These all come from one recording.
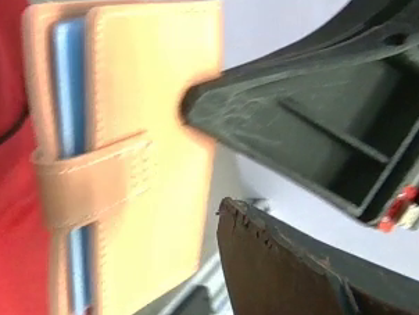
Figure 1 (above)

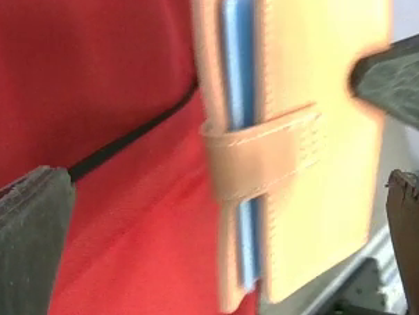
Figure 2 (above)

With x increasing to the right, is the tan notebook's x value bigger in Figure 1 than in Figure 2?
no
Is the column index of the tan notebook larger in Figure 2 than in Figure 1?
yes
